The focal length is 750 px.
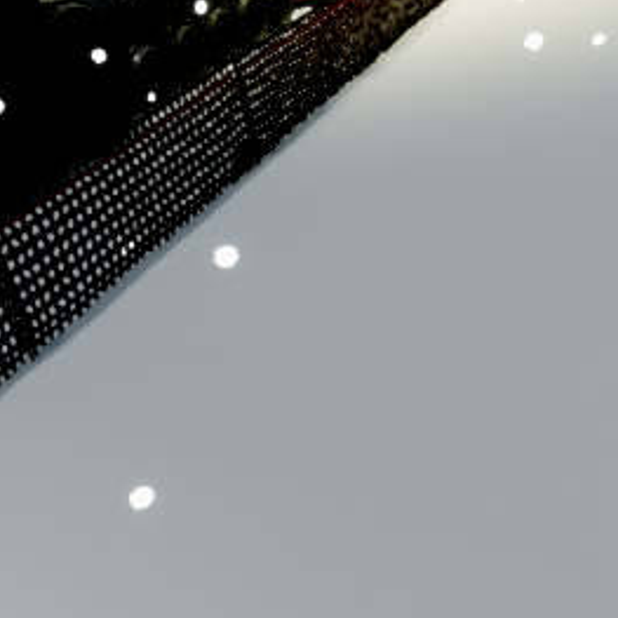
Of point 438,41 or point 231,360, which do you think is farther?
point 438,41

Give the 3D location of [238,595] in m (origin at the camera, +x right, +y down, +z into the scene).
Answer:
(-0.30, 1.14, 3.07)

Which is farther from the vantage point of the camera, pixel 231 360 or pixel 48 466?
pixel 231 360

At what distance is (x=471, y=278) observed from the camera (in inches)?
190

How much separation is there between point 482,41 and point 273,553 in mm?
8092

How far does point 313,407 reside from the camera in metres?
4.00

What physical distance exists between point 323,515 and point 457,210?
118 inches

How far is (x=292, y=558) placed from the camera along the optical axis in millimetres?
3192

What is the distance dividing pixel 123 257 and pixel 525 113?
3.92m

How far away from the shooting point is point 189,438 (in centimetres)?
397

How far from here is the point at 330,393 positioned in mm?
4084

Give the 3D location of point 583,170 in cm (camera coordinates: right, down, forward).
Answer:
(197, -104, 583)

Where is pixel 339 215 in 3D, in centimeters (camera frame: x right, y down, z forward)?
(21, -76, 602)

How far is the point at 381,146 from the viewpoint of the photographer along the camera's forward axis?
7.16m

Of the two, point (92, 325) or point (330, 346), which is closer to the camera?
point (330, 346)

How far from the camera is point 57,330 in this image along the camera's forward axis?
5275mm

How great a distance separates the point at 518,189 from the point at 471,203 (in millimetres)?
358

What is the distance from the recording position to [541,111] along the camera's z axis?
7.07 meters

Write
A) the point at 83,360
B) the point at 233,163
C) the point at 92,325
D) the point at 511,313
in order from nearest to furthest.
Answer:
the point at 511,313, the point at 83,360, the point at 92,325, the point at 233,163

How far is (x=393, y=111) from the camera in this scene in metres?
7.96

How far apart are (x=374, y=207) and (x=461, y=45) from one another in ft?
15.3

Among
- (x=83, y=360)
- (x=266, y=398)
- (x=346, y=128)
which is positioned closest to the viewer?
(x=266, y=398)

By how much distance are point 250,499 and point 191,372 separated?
1.20 metres
